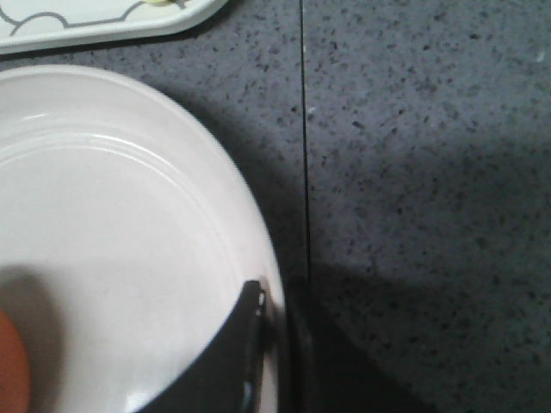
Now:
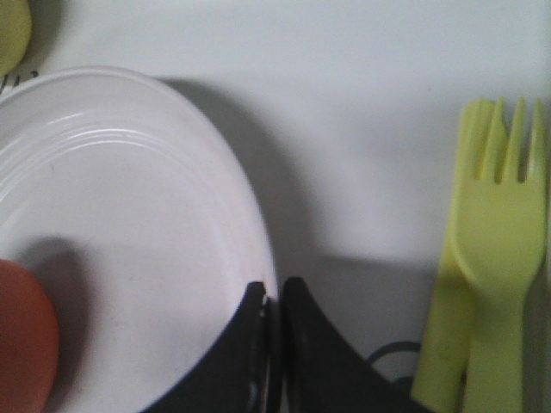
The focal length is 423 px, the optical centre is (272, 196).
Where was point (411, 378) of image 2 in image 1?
out of view
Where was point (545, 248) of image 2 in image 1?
out of view
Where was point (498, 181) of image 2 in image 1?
out of view
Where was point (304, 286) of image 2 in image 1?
on the gripper
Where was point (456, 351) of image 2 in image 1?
out of view
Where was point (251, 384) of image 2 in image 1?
on the gripper
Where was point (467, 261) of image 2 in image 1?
out of view
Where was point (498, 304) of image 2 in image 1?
out of view
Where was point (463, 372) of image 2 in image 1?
out of view
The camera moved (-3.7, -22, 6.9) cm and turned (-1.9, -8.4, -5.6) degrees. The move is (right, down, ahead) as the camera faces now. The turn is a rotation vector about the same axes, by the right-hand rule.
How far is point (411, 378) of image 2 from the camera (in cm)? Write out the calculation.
Match in image 1: out of view, so can't triangulate
Estimated depth ≈ 12.6 cm
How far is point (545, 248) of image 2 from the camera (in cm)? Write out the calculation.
Match in image 1: out of view, so can't triangulate
Estimated depth ≈ 11.7 cm
